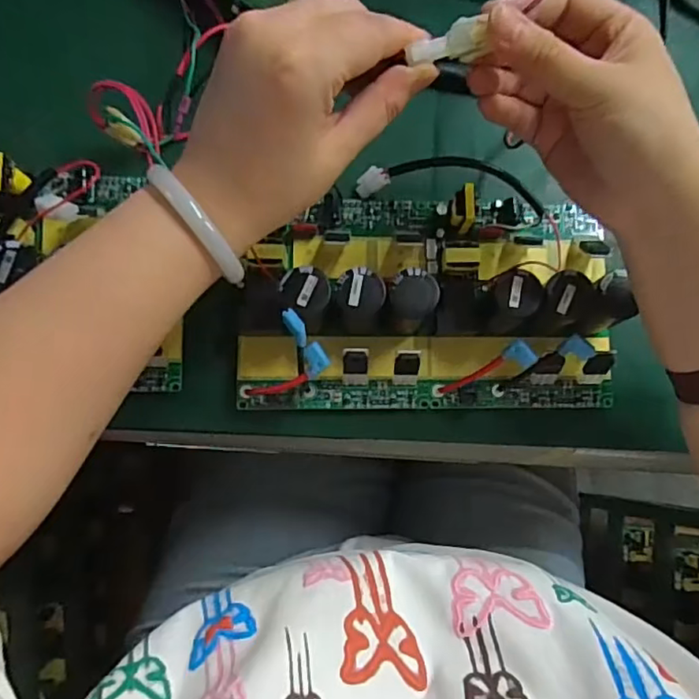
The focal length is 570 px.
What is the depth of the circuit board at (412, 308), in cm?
35.2
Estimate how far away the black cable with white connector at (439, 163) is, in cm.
37.5
